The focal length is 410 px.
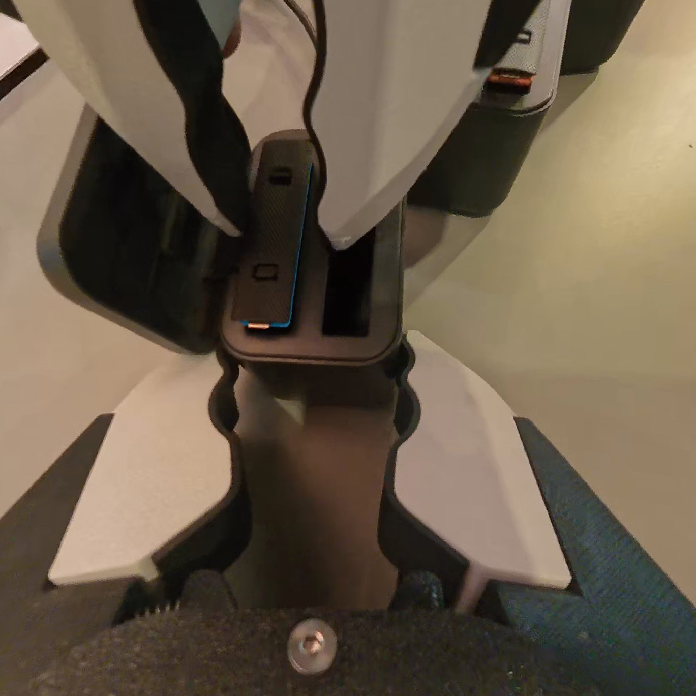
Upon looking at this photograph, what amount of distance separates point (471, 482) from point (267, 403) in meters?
0.088

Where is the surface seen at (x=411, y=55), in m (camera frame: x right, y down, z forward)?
(0.008, -0.040, 0.059)

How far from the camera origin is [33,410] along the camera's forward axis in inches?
5.82

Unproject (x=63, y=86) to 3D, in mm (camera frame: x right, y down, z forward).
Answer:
(-150, -136, 210)

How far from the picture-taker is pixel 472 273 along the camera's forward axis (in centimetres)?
16.5

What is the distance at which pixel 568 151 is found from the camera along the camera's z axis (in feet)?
0.602

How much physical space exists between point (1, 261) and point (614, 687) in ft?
0.775

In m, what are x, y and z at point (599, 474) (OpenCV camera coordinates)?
(0.080, 0.041, 0.137)

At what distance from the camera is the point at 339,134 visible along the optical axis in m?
0.071

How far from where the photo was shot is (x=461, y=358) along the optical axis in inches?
5.99

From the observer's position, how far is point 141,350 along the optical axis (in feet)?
0.512

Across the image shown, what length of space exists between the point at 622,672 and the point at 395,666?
0.029 meters

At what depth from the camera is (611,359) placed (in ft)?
0.494

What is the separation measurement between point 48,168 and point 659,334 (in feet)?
0.885

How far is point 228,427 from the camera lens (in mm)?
101

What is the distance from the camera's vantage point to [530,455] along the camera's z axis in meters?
0.084
